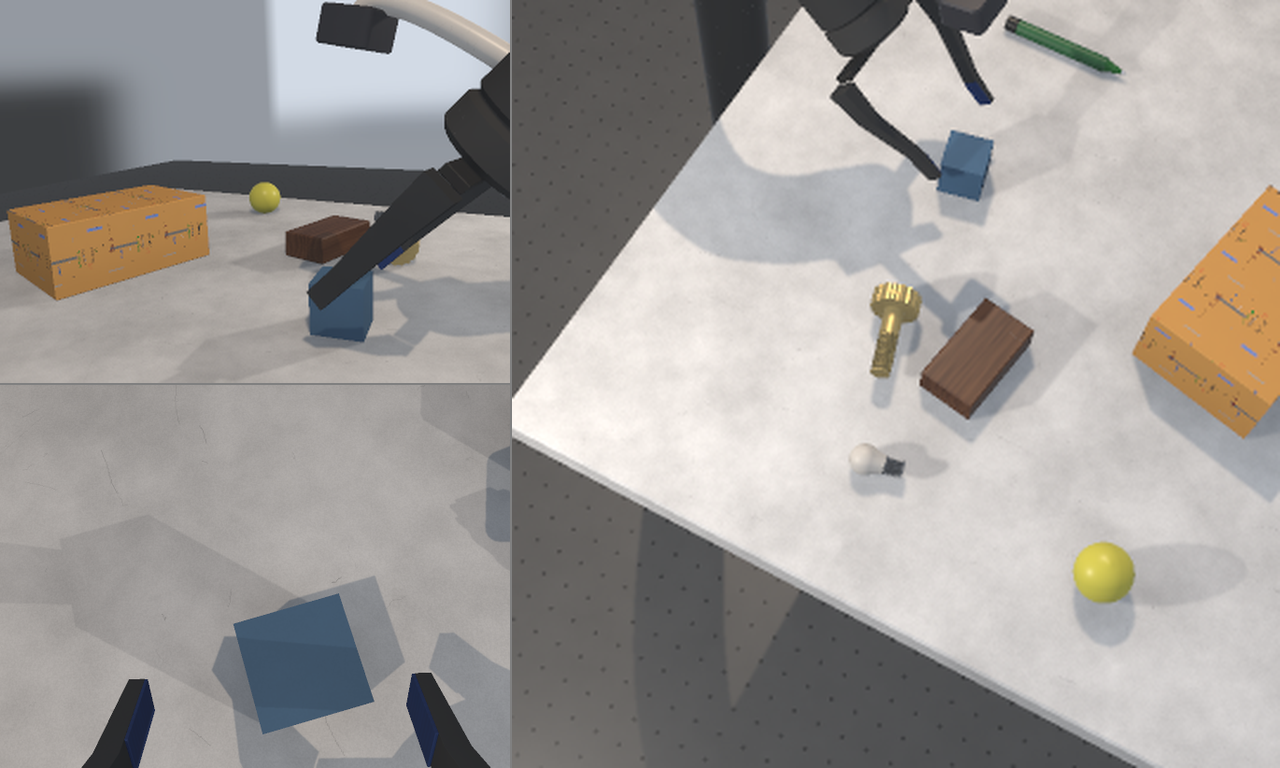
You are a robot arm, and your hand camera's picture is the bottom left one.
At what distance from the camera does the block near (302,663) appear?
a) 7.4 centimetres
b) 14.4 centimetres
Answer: b
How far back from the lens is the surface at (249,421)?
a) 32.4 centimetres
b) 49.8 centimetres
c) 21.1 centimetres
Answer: c
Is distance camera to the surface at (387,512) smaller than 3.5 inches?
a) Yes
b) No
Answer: b
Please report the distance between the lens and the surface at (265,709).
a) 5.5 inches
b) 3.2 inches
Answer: a
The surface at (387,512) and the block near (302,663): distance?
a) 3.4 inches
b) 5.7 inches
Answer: a
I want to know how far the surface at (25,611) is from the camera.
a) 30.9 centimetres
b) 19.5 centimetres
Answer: b
